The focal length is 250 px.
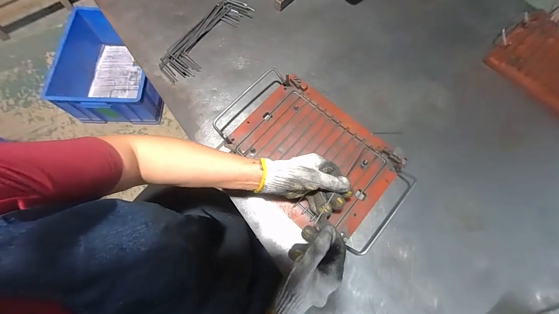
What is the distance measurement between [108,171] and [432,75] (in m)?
0.658

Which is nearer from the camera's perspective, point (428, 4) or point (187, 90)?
point (187, 90)

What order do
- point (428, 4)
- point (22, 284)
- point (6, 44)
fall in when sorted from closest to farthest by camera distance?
point (22, 284) → point (428, 4) → point (6, 44)

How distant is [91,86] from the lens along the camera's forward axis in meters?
1.327

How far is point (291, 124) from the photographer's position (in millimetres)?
513

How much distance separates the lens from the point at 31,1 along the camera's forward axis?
56.51 inches

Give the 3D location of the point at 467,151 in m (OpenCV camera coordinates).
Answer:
(0.397, -0.012, 0.518)

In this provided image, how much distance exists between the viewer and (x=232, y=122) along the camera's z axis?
52.3cm

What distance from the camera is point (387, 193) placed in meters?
0.482

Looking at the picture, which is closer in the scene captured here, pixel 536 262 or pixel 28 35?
pixel 536 262

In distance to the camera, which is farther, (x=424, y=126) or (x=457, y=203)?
(x=424, y=126)

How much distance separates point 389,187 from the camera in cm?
48.6

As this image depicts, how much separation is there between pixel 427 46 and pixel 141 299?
72.8 centimetres

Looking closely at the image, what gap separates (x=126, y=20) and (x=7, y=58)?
53.27 inches

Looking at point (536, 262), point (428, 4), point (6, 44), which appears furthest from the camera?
point (6, 44)

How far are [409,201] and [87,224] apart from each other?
0.506 metres

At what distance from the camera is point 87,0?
150.1 centimetres

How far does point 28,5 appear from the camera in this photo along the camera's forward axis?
142.7cm

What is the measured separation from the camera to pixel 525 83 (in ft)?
1.913

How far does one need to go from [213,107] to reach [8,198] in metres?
0.372

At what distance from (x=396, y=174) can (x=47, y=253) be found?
19.85 inches

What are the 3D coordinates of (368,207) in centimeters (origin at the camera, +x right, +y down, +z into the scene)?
(16.9, 9.6, 46.5)

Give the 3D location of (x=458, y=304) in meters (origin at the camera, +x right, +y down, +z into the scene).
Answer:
(0.302, 0.249, 0.415)
